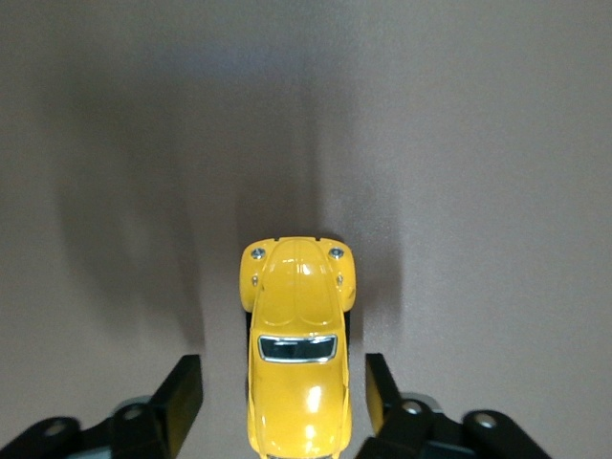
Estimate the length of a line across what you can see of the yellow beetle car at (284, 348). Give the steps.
Actual span ≈ 3.4 cm
Edges: (249, 348), (347, 348)
Span in the image = 347 − 249 = 98 px
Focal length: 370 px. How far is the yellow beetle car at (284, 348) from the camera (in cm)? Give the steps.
Distance = focal length × actual span ÷ span in the image = 370 × 3.4 ÷ 98 = 12.8 cm
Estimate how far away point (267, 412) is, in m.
0.125
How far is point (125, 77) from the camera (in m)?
0.151
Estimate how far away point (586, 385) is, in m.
0.179
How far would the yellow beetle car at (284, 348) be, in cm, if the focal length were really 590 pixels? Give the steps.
Distance = focal length × actual span ÷ span in the image = 590 × 3.4 ÷ 98 = 20.5 cm
